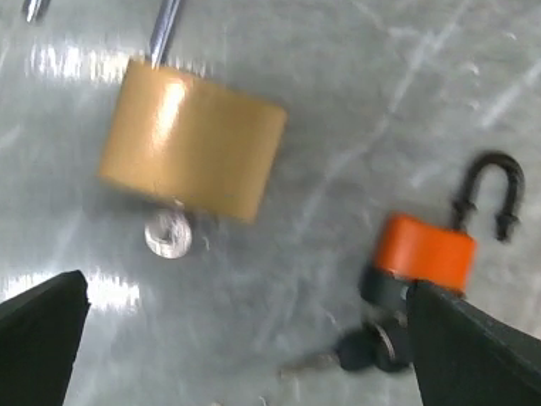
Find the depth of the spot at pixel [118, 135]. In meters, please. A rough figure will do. ~0.22 meters.
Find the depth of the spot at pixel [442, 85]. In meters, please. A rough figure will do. ~0.25 meters.
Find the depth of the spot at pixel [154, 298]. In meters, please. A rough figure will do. ~0.25 meters.
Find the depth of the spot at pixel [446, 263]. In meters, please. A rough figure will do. ~0.25 meters.
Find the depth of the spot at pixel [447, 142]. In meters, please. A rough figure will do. ~0.26 meters.
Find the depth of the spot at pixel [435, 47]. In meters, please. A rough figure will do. ~0.25 meters.
